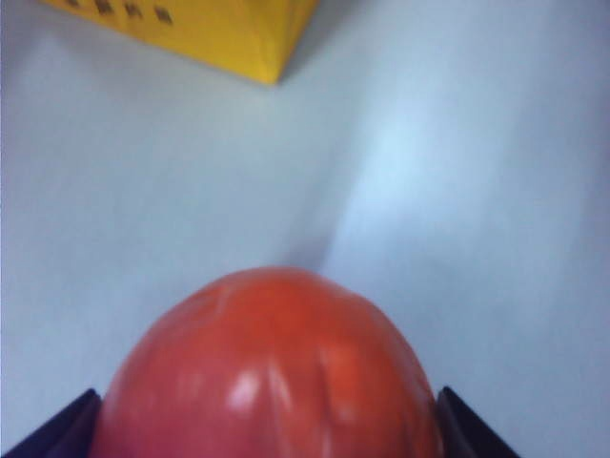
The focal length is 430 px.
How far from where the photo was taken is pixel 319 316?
0.09 m

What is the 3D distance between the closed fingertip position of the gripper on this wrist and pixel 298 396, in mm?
22

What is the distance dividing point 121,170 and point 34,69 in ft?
0.22

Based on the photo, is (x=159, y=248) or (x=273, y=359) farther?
(x=159, y=248)

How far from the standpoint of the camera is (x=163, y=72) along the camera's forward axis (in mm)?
175

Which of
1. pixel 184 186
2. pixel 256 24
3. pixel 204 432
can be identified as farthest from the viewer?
pixel 184 186

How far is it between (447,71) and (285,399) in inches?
5.16

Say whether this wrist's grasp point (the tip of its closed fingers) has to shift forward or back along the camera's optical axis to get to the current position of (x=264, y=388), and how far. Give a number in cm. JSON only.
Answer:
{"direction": "back", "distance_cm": 2.0}

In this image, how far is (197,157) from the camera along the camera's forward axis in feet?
0.54

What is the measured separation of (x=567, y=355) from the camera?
0.13 metres

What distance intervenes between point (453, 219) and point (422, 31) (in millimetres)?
73

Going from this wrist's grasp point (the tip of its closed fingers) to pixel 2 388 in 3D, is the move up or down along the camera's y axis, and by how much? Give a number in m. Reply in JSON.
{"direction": "down", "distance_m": 0.021}

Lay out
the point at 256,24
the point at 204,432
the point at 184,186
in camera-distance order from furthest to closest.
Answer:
the point at 184,186 > the point at 256,24 > the point at 204,432

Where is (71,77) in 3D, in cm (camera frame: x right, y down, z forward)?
(-9.9, -6.2, 18.1)

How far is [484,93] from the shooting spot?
0.504 ft

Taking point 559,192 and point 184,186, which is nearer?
point 559,192

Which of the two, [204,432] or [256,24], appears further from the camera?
[256,24]

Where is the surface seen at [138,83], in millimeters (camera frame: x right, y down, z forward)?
(-69, -58, 176)

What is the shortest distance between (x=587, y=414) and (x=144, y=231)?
15.6 centimetres

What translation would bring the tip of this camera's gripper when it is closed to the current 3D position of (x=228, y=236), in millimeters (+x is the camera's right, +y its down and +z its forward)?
(-21, -34, 60)

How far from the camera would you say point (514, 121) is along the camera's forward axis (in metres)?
0.15

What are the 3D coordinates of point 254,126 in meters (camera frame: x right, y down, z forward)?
(-0.021, -0.038, 0.164)

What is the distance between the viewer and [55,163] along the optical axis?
0.17 meters

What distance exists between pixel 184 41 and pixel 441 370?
0.485 feet

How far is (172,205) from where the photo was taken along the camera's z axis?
162 mm

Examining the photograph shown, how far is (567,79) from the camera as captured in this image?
0.15m

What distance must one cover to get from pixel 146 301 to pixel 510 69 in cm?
15.3
